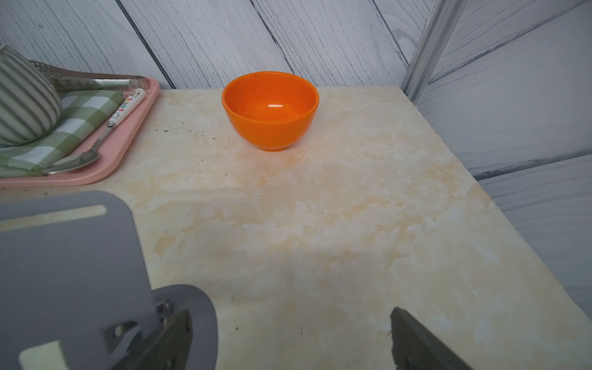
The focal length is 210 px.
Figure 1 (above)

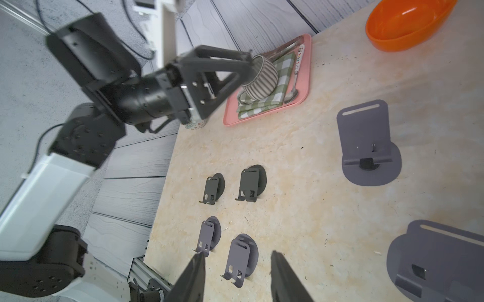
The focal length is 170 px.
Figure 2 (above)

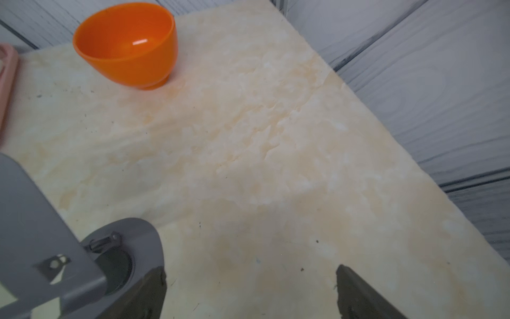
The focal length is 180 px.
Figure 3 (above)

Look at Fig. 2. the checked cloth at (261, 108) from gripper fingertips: 45.0 cm
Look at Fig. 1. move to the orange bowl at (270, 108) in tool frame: 3.1 cm left, 6.2 cm up, 23.1 cm forward
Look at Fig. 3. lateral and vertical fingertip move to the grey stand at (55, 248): 8.7 cm left, 2.4 cm up
